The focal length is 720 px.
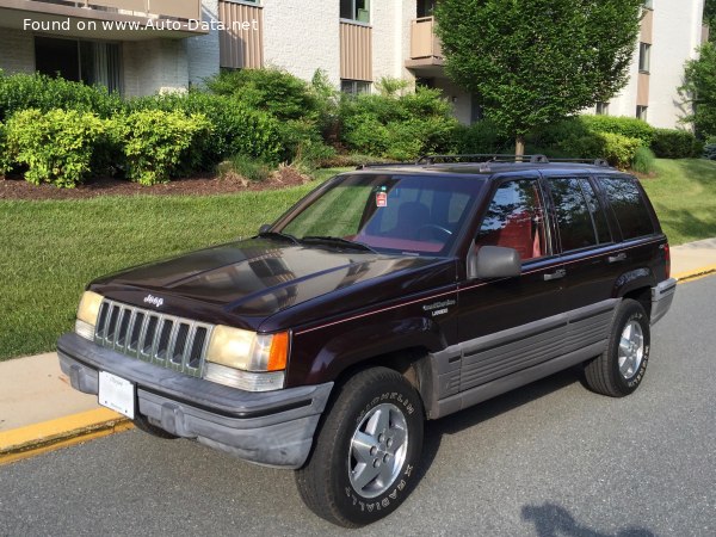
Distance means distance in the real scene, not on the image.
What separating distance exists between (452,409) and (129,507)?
1817mm

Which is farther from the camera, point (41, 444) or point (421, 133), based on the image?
point (421, 133)

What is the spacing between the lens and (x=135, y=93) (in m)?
16.4

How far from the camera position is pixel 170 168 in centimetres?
1184

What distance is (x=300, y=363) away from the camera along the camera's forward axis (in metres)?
3.29

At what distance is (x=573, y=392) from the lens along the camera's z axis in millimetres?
5711

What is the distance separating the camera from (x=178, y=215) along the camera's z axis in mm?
10242

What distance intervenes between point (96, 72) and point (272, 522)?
14683 mm

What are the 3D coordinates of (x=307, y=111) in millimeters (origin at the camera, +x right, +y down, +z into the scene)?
(-1157, -3580, 16484)

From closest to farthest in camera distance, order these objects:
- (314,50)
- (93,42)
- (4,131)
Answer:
(4,131) → (93,42) → (314,50)

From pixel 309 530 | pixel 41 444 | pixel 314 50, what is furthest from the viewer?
pixel 314 50

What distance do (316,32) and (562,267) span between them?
642 inches

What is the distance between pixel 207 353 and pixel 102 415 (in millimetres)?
1828

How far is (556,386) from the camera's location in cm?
584

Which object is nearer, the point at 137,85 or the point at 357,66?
the point at 137,85

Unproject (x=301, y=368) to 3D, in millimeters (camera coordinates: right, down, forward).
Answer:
(-258, 454, 3291)

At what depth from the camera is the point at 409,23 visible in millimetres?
22156

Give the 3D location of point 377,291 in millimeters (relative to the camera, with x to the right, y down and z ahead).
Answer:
(99, 117, 3643)

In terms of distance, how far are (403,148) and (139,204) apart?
27.2ft

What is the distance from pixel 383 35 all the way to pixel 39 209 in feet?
48.2

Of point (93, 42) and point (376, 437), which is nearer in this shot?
point (376, 437)

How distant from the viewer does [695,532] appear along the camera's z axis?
357 centimetres

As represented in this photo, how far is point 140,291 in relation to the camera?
3826 mm
